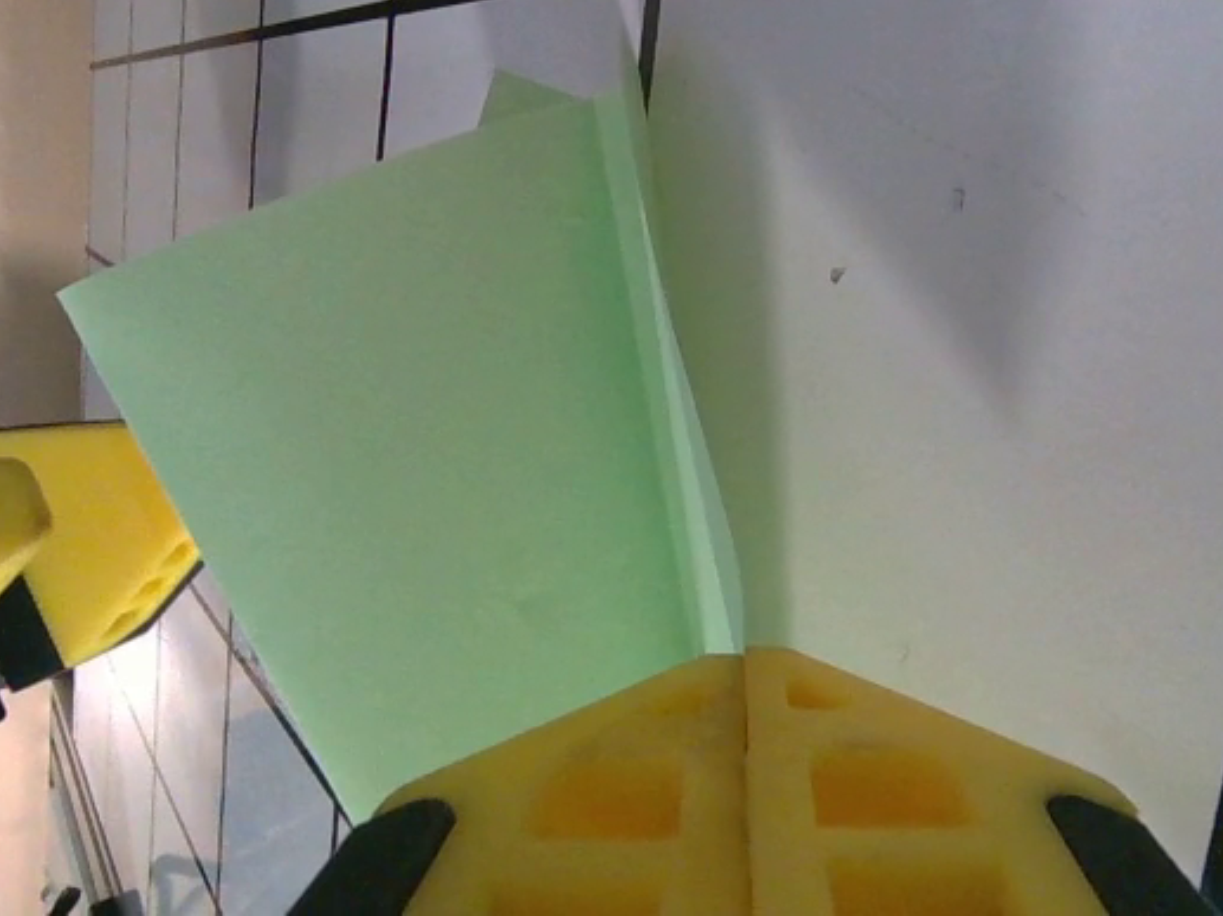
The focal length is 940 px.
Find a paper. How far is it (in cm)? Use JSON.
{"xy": [400, 384], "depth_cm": 11.7}
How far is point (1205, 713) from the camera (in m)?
0.084
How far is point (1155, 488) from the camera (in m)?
0.087
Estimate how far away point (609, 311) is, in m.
0.136
